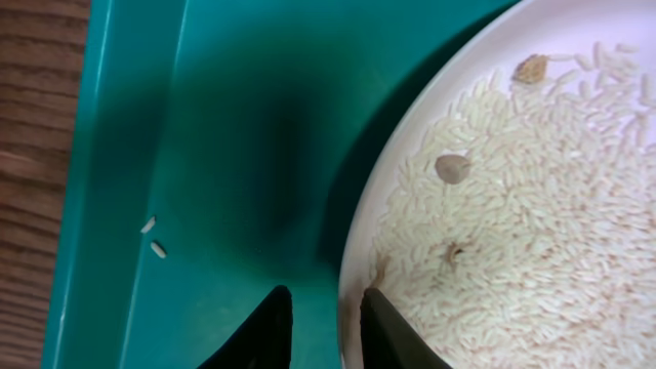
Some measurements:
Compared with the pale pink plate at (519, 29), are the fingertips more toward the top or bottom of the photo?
The fingertips are closer to the bottom edge than the pale pink plate at (519, 29).

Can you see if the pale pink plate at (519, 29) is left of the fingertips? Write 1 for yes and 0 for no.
0

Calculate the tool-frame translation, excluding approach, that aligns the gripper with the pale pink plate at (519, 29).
You'd move 5.2cm to the right and 7.2cm up.

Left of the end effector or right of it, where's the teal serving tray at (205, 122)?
Left for the teal serving tray at (205, 122).

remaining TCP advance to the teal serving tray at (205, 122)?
2.9cm.

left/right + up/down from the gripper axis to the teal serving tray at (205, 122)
You'd move 3.7cm to the left and 4.5cm up.

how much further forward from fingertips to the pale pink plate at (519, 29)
2.7cm more.

